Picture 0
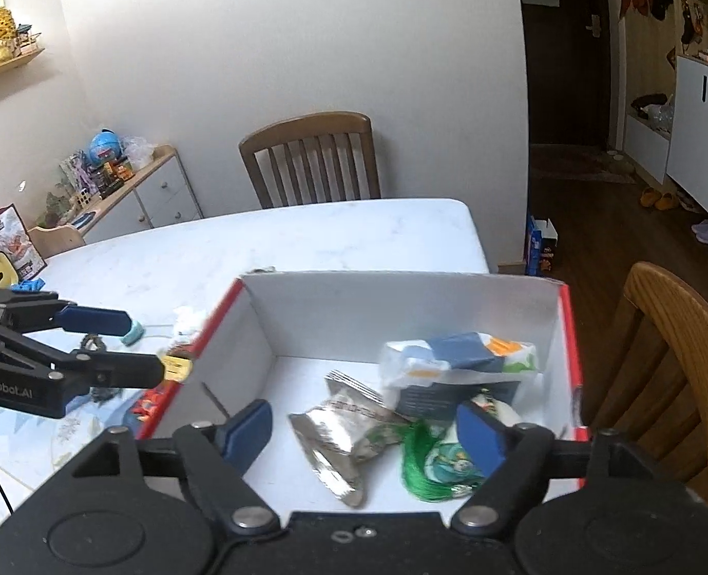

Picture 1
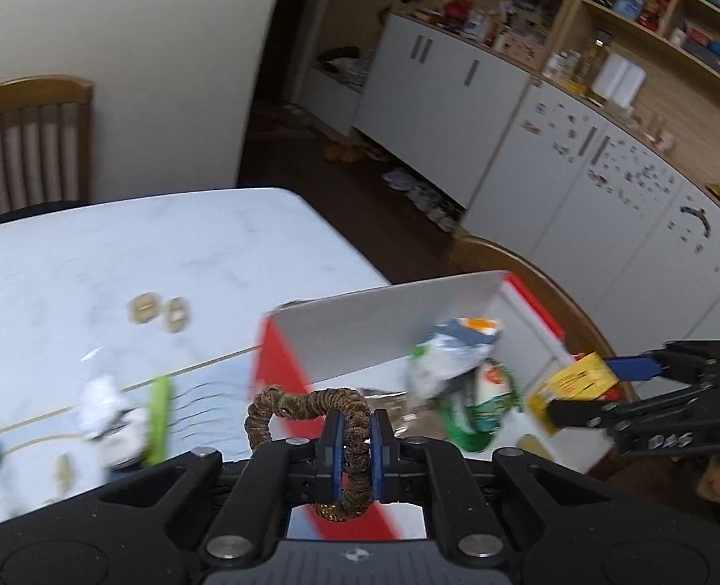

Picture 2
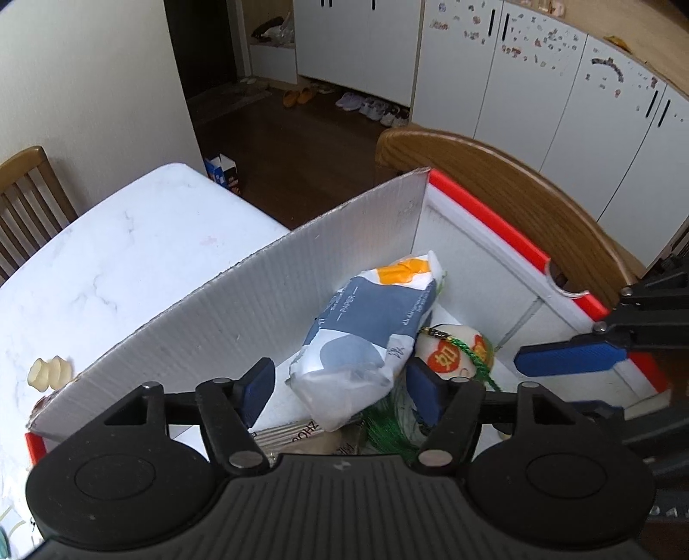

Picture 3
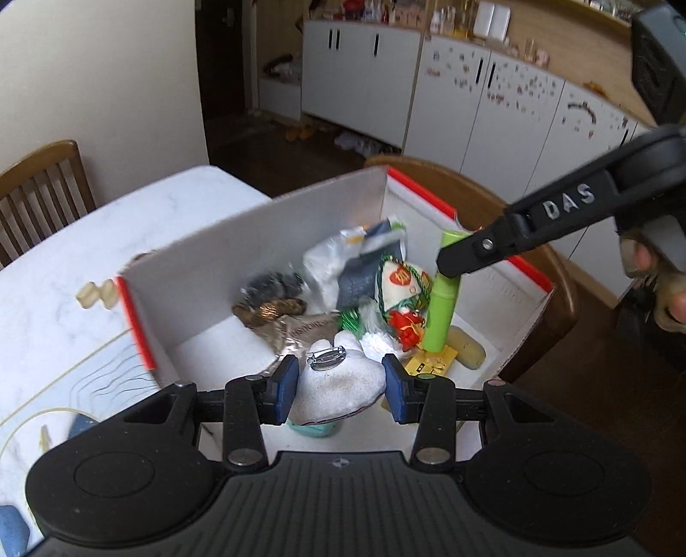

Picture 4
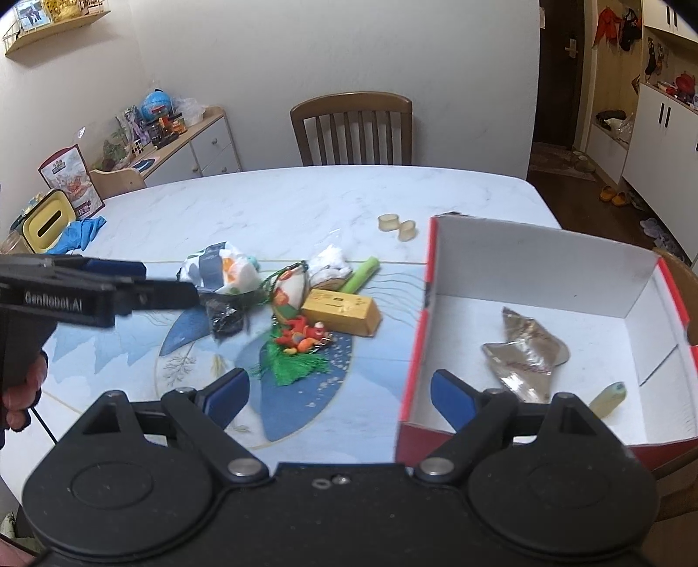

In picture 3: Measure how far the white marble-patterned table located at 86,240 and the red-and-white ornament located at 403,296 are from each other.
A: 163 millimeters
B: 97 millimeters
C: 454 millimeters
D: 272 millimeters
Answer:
C: 454 millimeters
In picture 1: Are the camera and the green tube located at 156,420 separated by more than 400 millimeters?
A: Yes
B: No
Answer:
B: No
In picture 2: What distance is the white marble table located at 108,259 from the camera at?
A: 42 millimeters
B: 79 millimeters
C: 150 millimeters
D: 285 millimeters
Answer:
D: 285 millimeters
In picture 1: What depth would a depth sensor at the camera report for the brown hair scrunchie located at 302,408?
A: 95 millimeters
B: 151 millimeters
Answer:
B: 151 millimeters
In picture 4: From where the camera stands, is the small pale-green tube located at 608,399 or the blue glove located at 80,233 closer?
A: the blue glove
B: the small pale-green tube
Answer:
B: the small pale-green tube
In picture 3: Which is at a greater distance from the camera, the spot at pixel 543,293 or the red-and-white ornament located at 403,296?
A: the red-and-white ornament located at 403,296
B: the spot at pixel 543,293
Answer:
A: the red-and-white ornament located at 403,296
